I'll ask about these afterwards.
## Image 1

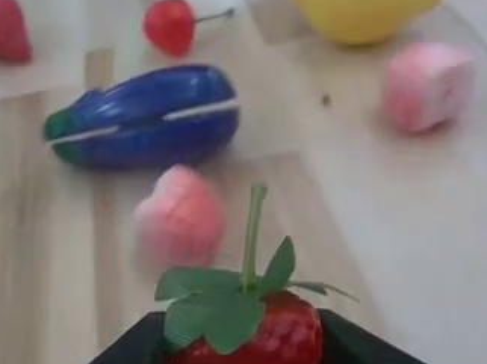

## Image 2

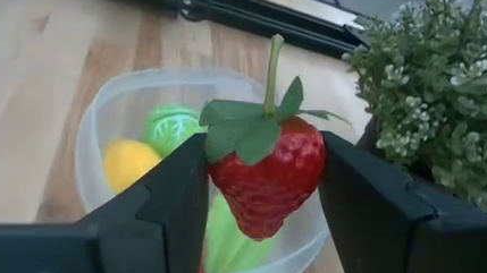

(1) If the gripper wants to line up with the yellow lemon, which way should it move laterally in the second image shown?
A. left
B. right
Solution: A
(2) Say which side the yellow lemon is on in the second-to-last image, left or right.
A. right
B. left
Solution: A
